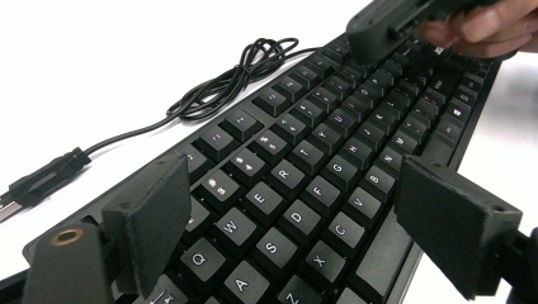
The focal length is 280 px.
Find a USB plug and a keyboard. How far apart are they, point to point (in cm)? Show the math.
USB plug: pixel (36, 186), depth ≈ 12.8 cm
Keyboard: pixel (293, 238), depth ≈ 12.4 cm
Offset in the image plane ≈ 12.3 cm
Depth offset = 12.8 - 12.4 = 0.4 cm
Distance = √(offset in the image plane² + depth offset²) = √(12.3² + 0.4²) = 12.3 cm
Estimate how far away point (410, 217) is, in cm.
8.7
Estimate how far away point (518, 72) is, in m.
0.28
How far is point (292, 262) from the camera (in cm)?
11.5
